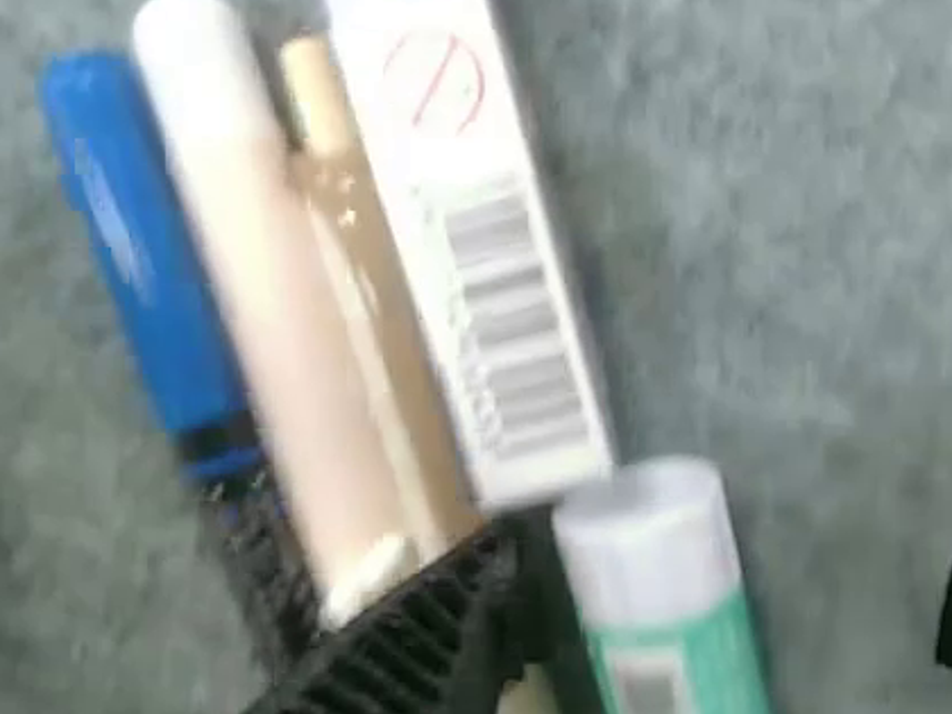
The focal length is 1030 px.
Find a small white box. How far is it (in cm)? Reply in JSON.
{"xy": [468, 225], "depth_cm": 9.9}
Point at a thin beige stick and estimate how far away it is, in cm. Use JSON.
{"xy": [377, 384], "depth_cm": 11.0}
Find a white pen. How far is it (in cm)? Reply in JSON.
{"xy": [255, 316], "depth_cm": 10.8}
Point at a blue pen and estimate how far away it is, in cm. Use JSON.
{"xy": [141, 248], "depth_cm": 10.8}
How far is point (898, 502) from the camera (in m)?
0.120
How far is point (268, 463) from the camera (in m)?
0.116
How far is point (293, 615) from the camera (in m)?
0.120
